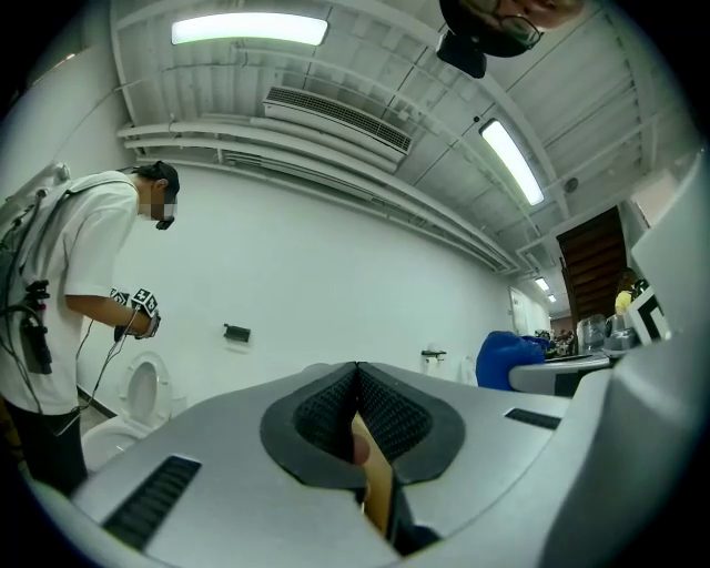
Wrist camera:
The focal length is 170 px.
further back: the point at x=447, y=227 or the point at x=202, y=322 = The point at x=447, y=227
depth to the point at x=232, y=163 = 4.5 feet
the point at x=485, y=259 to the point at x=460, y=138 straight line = 7.6 feet
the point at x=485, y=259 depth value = 8.7 feet
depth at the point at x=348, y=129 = 3.9 feet
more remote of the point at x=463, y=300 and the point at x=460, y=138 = The point at x=463, y=300
